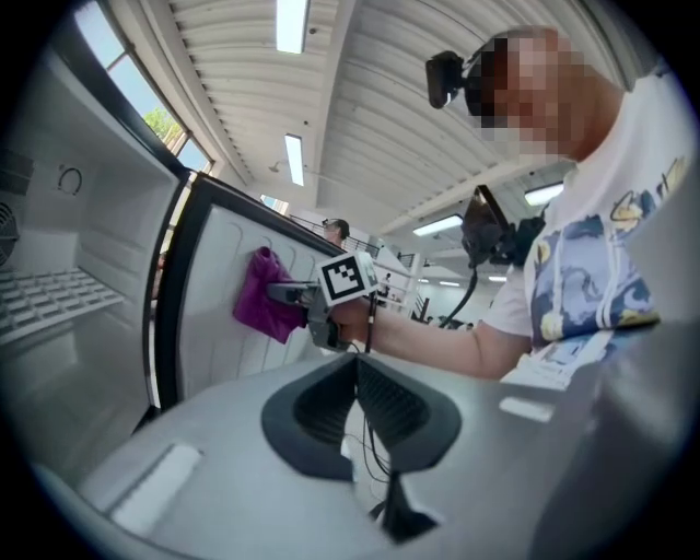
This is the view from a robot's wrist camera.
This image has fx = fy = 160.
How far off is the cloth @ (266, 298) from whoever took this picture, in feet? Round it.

around 1 foot

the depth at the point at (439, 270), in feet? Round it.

around 14 feet

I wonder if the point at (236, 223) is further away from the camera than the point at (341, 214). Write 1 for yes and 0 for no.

0

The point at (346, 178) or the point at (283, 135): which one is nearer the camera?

the point at (283, 135)

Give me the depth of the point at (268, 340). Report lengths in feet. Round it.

around 1 foot

